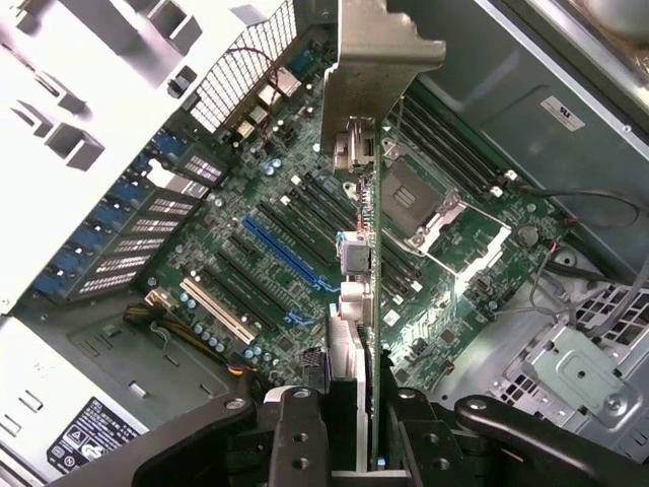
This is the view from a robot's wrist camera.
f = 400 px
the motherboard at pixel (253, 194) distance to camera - 38 centimetres
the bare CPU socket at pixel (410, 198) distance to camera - 38 centimetres
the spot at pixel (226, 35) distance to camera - 23 centimetres
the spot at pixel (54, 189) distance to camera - 40 centimetres
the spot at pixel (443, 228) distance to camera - 38 centimetres
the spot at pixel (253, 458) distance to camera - 10 centimetres
